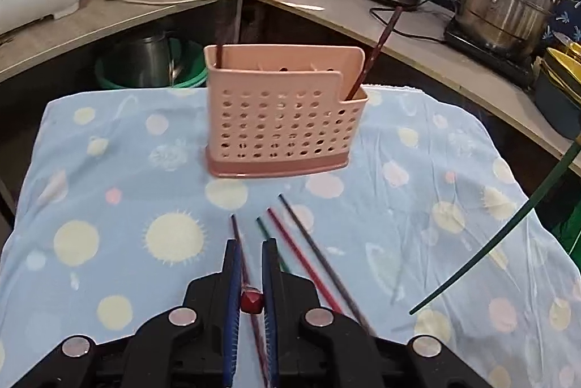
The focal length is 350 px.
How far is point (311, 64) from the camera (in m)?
0.407
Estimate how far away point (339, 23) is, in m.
0.779
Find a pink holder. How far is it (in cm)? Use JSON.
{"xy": [285, 119], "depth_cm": 37.8}
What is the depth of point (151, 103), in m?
0.480
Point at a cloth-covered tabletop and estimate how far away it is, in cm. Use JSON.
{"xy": [115, 188], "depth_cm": 38.8}
